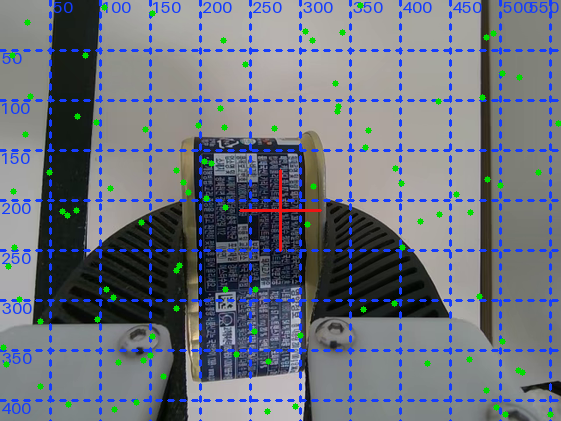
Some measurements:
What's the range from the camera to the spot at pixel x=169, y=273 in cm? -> Roughly 8.8 cm.
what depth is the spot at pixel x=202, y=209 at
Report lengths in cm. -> Roughly 10.5 cm.
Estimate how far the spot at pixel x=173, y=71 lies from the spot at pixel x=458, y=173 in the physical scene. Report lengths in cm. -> Roughly 24.3 cm.
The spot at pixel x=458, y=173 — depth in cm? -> Roughly 29.7 cm.
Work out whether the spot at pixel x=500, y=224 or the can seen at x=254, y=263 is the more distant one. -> The spot at pixel x=500, y=224.
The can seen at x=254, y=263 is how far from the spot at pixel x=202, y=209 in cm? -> Roughly 2.3 cm.
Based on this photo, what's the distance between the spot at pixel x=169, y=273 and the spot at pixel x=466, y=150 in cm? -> Roughly 29.3 cm.
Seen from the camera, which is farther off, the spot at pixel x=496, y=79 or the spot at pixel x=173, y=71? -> The spot at pixel x=496, y=79.
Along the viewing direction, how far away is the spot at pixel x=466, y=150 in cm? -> Roughly 29.9 cm.
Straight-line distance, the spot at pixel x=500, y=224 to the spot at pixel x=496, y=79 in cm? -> Roughly 13.2 cm.
